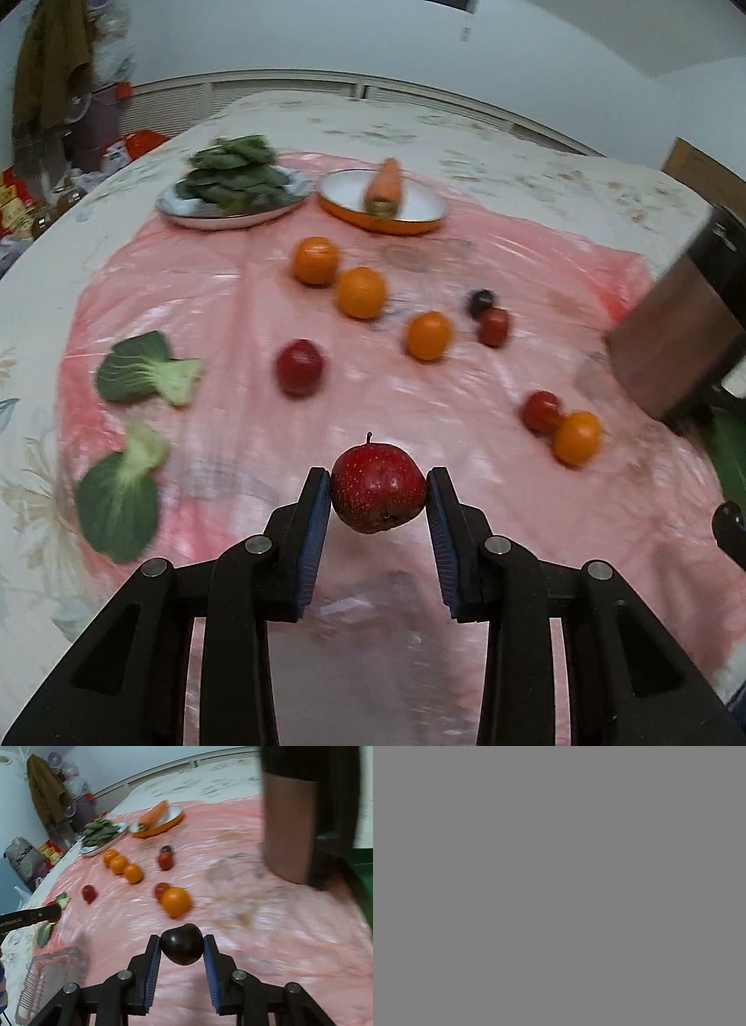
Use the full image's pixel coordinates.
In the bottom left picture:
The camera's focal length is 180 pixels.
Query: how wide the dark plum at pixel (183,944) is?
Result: 0.027 m
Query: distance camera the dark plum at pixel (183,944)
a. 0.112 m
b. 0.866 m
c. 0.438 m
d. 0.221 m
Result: a.
